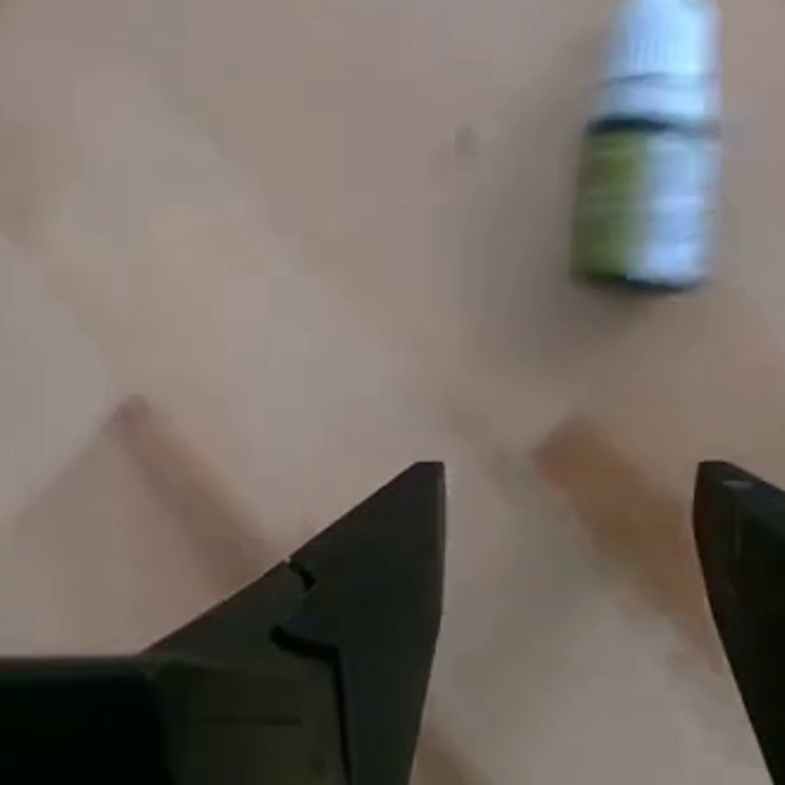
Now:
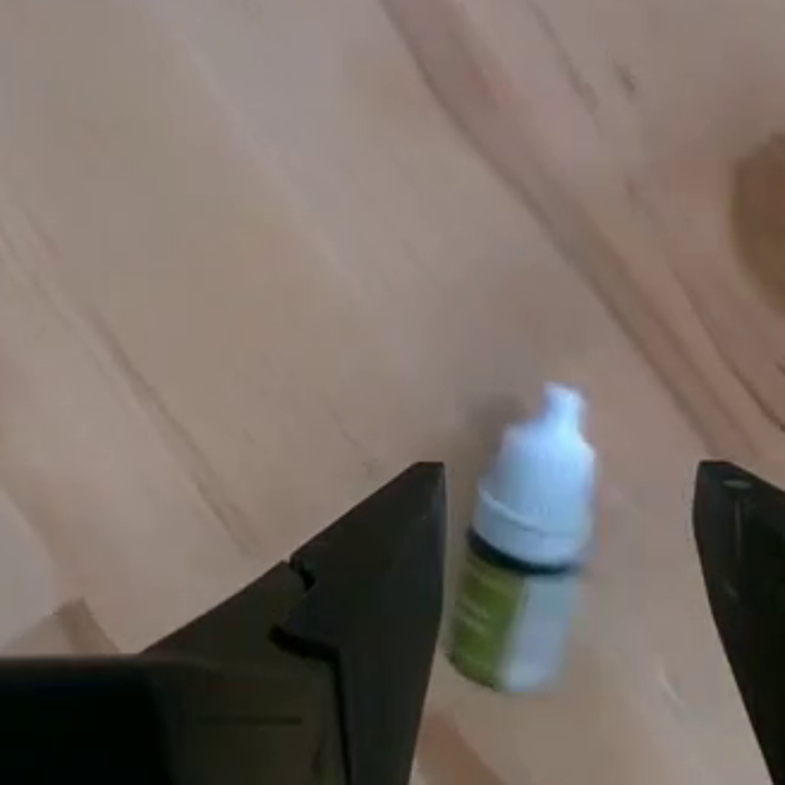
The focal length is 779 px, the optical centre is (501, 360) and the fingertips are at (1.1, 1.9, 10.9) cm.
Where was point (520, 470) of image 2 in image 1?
[630, 28]
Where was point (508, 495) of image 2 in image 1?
[621, 60]
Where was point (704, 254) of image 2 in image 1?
out of view
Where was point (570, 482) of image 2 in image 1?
[688, 35]
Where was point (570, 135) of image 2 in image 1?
out of view
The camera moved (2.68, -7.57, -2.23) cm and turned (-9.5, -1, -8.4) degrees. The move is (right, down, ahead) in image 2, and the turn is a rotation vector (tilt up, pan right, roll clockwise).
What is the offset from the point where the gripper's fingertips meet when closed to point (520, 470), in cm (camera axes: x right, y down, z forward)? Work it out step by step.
Same point in image 1: (630, 28)
Lens distortion: small
Corrected for the turn = (630, 28) rotated by (9.5, 1, 8.4) degrees = (718, -112)
Parallax in y = -112 − 470 = -582 px
Pixels from centre = -112 − 360 = -472 px
Depth = (focal length × move down − pixels from centre × move ahead) ÷ parallax = (779 × (-7.57) − (-472) × (-2.23)) ÷ (-582) = (-5897.03 − 1052.56) ÷ (-582) = -6949.59 ÷ (-582) = 11.9 cm
Right of the camera = (x − centre x) × depth ÷ focal length = (520 − 501) × 11.9 ÷ 779 = 0.3 cm
Down from the camera = (y − centre y) × depth ÷ focal length = (470 − 360) × 11.9 ÷ 779 = 1.7 cm
From the fingertips = (right, down, depth) − fingertips = (0.3, 1.7, 11.9) − (1.1, 1.9, 10.9) = (-0.8, -0.2, 1.0) cm
Between the fingers? maybe
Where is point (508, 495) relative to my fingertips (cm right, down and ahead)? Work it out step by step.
Same point in image 1: (621, 60)
Lens distortion: small
Corrected for the turn = (621, 60) rotated by (9.5, 1, 8.4) degrees = (702, -76)
Parallax in y = -76 − 495 = -571 px
Pixels from centre = -76 − 360 = -436 px
Depth = (focal length × move down − pixels from centre × move ahead) ÷ parallax = (779 × (-7.57) − (-436) × (-2.23)) ÷ (-571) = (-5897.03 − 972.28) ÷ (-571) = -6869.31 ÷ (-571) = 12.0 cm
Right of the camera = (x − centre x) × depth ÷ focal length = (508 − 501) × 12.0 ÷ 779 = 0.1 cm
Down from the camera = (y − centre y) × depth ÷ focal length = (495 − 360) × 12.0 ÷ 779 = 2.1 cm
From the fingertips = (right, down, depth) − fingertips = (0.1, 2.1, 12.0) − (1.1, 1.9, 10.9) = (-1.0, 0.2, 1.1) cm
Between the fingers? maybe
